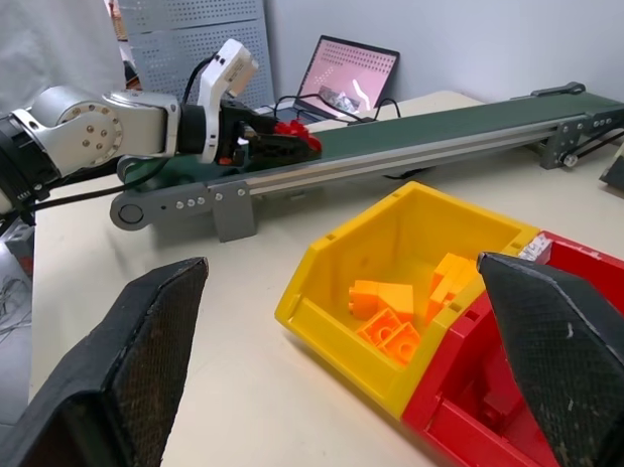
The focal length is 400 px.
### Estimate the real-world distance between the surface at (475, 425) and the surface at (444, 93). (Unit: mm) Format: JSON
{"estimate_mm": 777}

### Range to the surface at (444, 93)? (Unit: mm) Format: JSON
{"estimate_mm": 851}

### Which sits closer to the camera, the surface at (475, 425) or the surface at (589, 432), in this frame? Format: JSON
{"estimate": "surface at (589, 432)"}

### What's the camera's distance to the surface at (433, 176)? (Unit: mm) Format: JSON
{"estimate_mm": 547}

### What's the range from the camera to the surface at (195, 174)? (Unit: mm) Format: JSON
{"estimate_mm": 435}

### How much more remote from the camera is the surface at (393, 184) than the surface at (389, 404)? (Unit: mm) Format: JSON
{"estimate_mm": 285}

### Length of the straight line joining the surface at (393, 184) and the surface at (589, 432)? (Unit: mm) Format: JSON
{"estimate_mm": 482}

